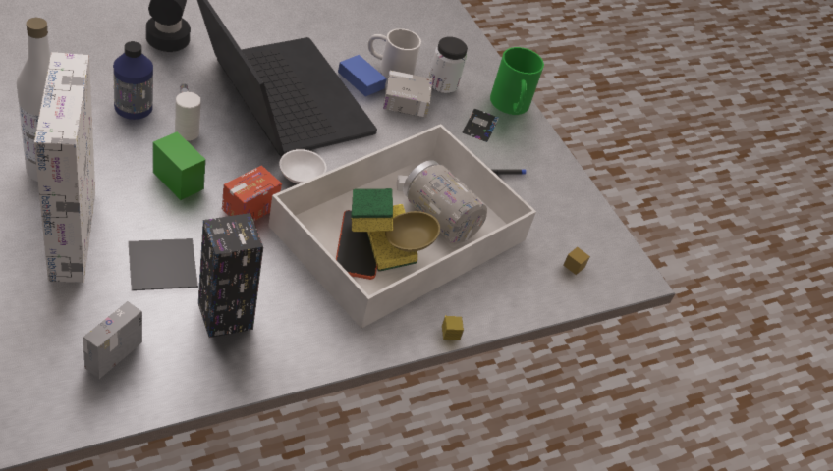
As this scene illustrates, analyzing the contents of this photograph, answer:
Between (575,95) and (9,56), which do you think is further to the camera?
(575,95)

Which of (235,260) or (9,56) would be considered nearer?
(235,260)

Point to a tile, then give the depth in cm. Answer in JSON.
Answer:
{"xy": [162, 264], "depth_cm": 167.7}

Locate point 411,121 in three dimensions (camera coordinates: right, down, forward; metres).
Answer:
(-0.011, -0.225, 2.043)

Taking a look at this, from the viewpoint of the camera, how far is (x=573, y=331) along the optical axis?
2.875 meters

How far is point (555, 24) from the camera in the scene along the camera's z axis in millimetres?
3899

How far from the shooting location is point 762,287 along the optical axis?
313.7 centimetres

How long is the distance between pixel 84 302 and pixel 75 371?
0.422ft

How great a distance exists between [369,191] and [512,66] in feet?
1.709

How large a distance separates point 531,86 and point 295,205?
581 mm

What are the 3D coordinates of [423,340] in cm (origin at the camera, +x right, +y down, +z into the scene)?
(1.2, 17.0, 167.5)

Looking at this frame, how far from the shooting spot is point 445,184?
180.2 cm

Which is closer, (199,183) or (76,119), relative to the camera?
(76,119)

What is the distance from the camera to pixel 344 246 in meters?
1.767

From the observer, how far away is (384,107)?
6.720 ft

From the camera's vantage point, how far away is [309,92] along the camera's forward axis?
202.5 cm

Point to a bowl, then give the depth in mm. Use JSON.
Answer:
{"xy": [302, 165], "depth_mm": 1893}

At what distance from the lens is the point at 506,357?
2.767 metres

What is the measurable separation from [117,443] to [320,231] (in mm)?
515
